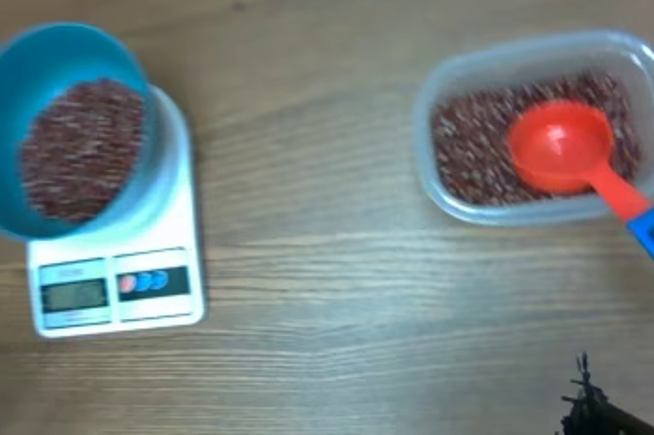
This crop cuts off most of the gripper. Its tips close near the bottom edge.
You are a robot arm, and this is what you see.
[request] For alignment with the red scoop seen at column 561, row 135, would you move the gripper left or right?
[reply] right
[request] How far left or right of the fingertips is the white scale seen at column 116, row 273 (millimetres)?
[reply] left: 132 mm
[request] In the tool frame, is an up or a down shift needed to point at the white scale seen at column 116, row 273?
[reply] down
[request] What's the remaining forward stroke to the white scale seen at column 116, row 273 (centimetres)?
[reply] about 36.6 cm
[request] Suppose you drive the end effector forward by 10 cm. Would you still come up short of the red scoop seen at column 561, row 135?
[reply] yes
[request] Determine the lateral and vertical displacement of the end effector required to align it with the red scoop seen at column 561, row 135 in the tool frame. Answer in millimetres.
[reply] right: 193 mm, down: 55 mm
